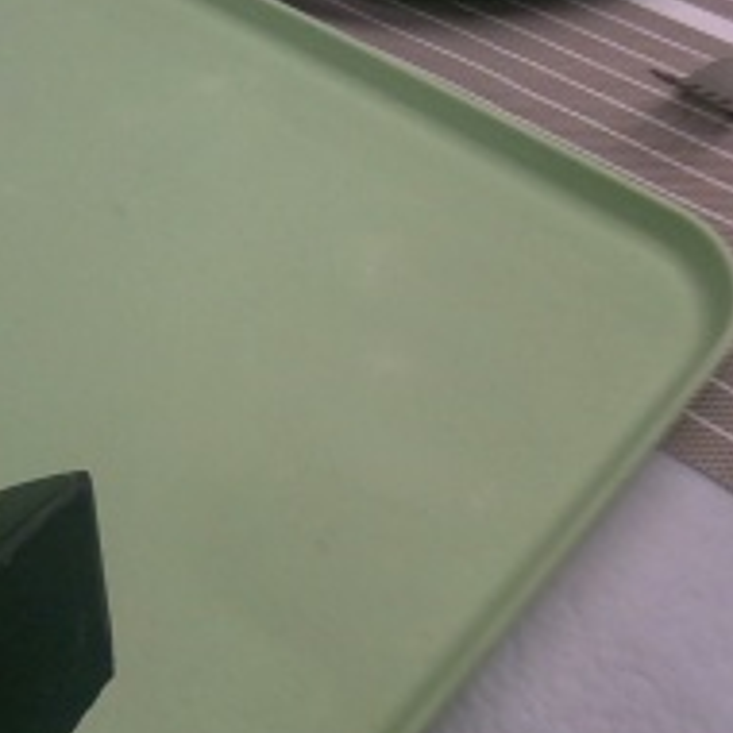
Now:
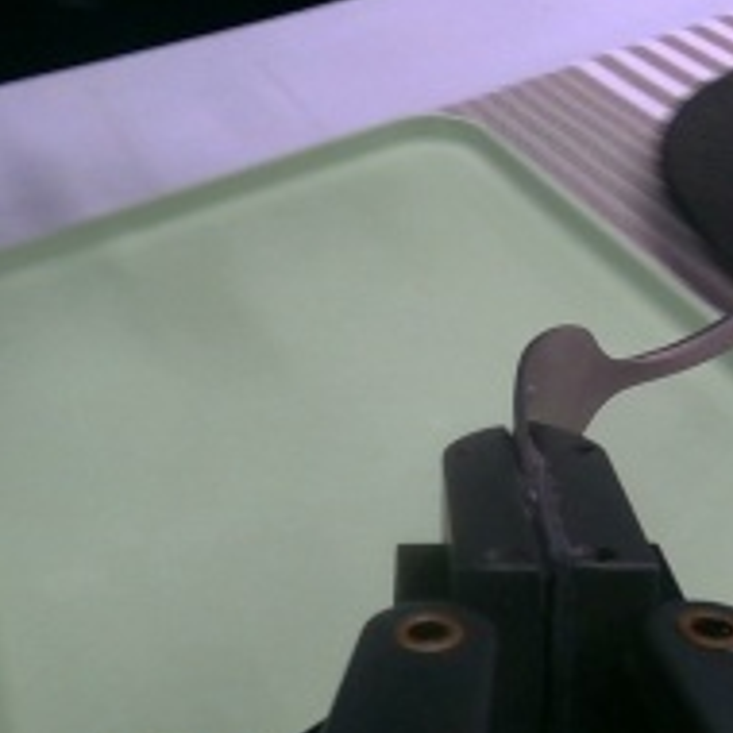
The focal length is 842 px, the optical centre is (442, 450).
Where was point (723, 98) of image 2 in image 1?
out of view
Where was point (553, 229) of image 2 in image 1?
out of view
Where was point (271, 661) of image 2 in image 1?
out of view
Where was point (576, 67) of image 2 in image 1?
out of view
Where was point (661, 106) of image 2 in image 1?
out of view
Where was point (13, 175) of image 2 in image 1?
out of view
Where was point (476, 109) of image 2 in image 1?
out of view
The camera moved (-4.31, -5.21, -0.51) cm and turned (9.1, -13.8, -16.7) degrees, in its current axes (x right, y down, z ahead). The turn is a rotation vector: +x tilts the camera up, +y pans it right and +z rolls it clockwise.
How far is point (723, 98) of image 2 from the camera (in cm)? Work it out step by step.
Same point in image 1: out of view, so can't triangulate
Depth ≈ 39.2 cm
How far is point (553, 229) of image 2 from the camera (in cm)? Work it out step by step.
Same point in image 1: out of view, so can't triangulate
Depth ≈ 36.0 cm
